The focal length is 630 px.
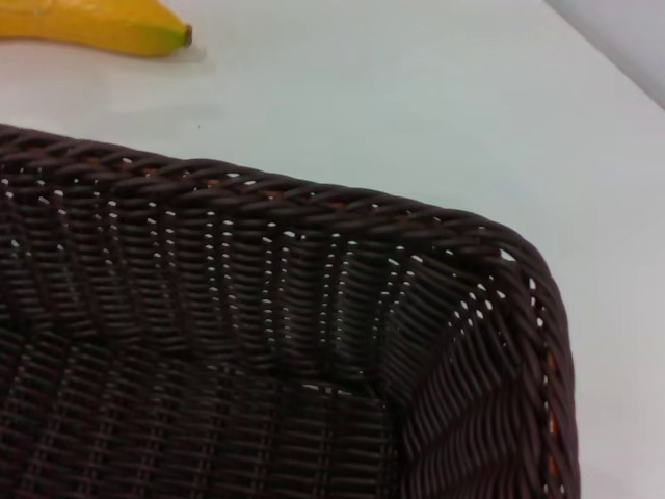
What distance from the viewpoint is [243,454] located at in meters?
0.254

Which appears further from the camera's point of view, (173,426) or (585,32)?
(585,32)

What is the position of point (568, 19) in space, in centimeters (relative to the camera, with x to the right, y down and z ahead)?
(16.0, -16.1, 44.3)

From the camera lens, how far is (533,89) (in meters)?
0.401

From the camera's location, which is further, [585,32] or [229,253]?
[585,32]

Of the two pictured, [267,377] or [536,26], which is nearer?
[267,377]

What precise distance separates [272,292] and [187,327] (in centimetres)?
4.6

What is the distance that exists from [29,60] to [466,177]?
26.7cm

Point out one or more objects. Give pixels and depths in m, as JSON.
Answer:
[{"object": "basket", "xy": [313, 344], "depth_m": 0.259}]

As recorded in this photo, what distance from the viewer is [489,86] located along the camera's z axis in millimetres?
398

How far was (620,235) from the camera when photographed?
344 mm

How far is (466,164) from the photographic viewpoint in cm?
35.9

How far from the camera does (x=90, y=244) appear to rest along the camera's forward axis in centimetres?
23.2

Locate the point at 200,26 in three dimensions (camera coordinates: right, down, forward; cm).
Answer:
(-9.0, -14.4, 40.7)

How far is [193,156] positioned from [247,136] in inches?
1.30

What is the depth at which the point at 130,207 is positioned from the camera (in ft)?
0.712

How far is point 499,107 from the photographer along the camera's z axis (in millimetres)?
388

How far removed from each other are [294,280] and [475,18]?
28.8 cm
